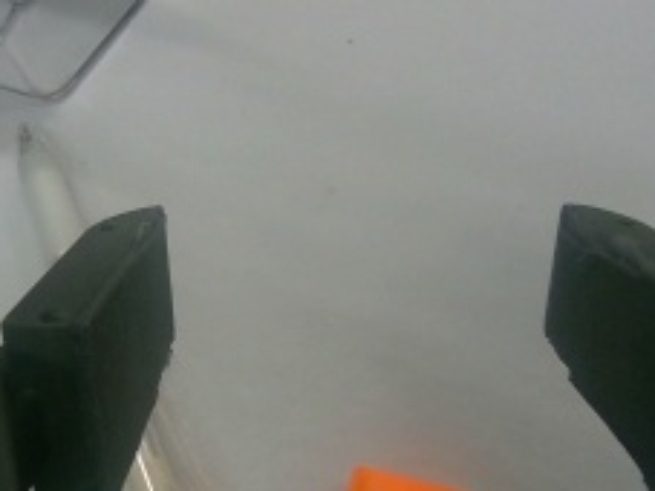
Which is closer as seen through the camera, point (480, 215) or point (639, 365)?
point (639, 365)

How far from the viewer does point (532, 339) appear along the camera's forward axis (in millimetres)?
149

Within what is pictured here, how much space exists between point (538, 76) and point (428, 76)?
33mm

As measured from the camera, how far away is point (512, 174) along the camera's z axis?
17.3cm

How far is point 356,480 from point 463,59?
13.4cm

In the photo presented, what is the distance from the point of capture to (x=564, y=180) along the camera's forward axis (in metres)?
0.171

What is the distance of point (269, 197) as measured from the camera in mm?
174

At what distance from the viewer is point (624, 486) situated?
13.0 centimetres

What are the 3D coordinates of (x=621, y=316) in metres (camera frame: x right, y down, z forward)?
(0.040, 0.010, 0.085)

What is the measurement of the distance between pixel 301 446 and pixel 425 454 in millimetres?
27

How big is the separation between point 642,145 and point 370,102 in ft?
0.254

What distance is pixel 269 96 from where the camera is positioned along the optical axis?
194mm

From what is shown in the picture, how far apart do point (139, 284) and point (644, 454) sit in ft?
0.232

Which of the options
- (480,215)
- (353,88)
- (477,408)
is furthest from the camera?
(353,88)

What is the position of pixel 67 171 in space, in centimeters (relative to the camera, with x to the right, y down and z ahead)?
(-7.7, -2.2, 18.5)

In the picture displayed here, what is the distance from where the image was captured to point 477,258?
160mm

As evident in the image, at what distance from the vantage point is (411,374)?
146 mm

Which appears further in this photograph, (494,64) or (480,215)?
(494,64)

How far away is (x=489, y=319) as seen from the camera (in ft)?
0.498

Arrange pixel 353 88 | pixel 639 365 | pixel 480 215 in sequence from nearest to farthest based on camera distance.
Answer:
pixel 639 365, pixel 480 215, pixel 353 88

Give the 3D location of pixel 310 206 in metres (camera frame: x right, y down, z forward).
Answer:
(-0.005, -0.011, 0.172)

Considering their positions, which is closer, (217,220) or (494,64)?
(217,220)

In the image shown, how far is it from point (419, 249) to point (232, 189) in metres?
0.055
